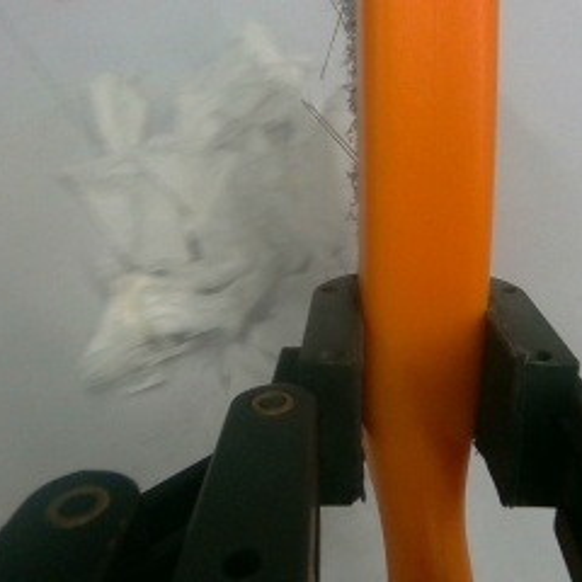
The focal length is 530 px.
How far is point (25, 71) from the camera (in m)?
0.194
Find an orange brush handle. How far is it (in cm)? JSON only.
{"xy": [428, 40], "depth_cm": 8.0}
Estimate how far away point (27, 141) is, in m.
0.186
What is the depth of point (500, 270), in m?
0.201
